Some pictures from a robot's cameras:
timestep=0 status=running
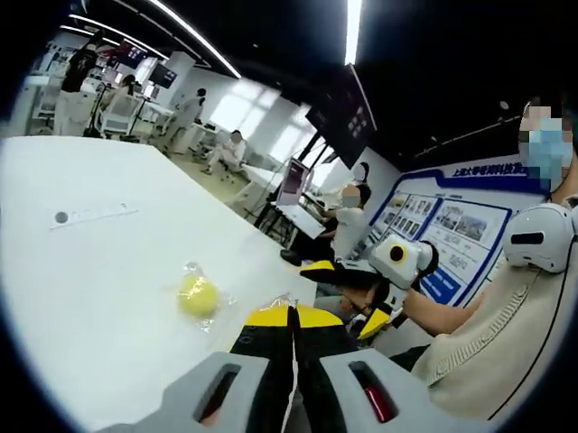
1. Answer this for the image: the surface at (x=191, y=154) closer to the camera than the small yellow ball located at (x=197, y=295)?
No
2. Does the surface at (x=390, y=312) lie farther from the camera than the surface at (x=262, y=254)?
No
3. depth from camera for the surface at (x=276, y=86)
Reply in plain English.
I'd estimate 429.6 cm.
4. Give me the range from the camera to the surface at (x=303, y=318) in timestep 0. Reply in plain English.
Looks like 8.5 cm.
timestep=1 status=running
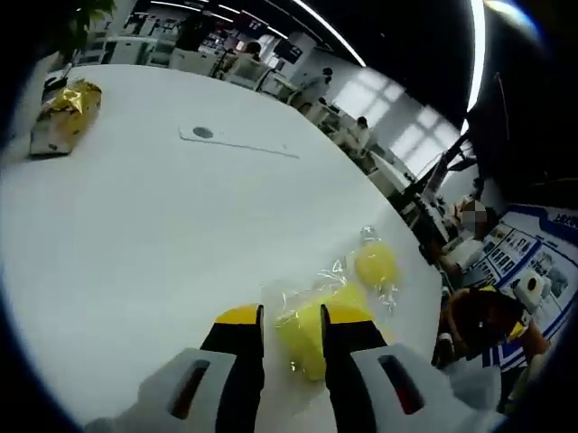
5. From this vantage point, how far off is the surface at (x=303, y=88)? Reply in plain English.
Approximately 296.7 cm.
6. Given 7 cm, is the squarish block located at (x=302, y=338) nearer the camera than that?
No
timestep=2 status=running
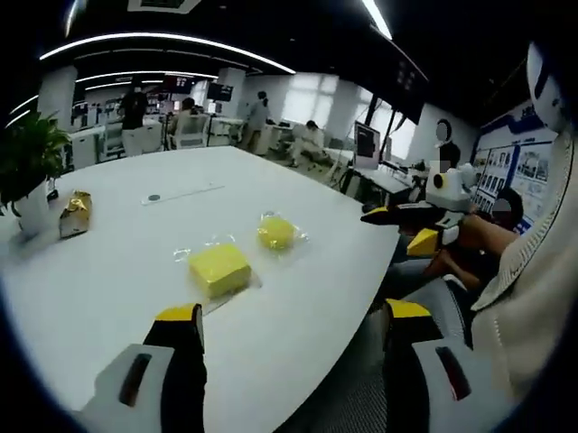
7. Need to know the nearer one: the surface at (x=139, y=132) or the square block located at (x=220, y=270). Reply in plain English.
The square block located at (x=220, y=270) is nearer.
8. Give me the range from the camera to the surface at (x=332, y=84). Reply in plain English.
415.8 cm.
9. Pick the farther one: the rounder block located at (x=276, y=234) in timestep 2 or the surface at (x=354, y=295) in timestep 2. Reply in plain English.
The rounder block located at (x=276, y=234) in timestep 2 is deeper.
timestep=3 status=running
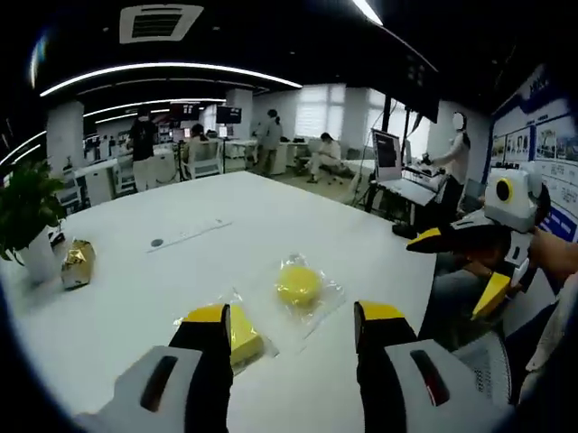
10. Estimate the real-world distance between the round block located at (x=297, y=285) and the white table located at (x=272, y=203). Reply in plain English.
47.1 cm or so.
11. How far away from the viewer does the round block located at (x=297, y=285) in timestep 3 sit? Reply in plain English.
Maybe 31.8 cm.
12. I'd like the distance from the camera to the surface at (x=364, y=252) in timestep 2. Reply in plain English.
It's roughly 48.3 cm from the lens.
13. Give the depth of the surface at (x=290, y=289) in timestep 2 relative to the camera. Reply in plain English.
Looks like 33.1 cm.
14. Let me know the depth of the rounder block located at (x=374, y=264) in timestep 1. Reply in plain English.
Close to 25.8 cm.
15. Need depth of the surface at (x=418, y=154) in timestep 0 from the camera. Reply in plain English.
307.2 cm.
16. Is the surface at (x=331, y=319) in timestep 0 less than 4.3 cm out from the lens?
No
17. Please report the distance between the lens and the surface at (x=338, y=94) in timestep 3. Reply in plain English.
I'd estimate 423.7 cm.
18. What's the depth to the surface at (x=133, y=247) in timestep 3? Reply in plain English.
The surface at (x=133, y=247) in timestep 3 sits about 39.1 cm away.
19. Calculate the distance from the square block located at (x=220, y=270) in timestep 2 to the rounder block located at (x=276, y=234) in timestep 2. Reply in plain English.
Somewhere around 15.7 cm.
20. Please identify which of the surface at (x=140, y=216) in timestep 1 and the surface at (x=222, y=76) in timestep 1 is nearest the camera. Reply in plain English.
Closer: the surface at (x=140, y=216) in timestep 1
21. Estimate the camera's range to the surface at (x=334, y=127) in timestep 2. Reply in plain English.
That's 446.0 cm.
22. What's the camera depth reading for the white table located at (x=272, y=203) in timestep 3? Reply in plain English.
Depth: 74.7 cm.
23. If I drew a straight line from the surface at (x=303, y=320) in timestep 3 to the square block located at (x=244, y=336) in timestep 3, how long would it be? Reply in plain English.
~11.3 cm
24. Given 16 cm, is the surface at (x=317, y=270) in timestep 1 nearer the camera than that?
No
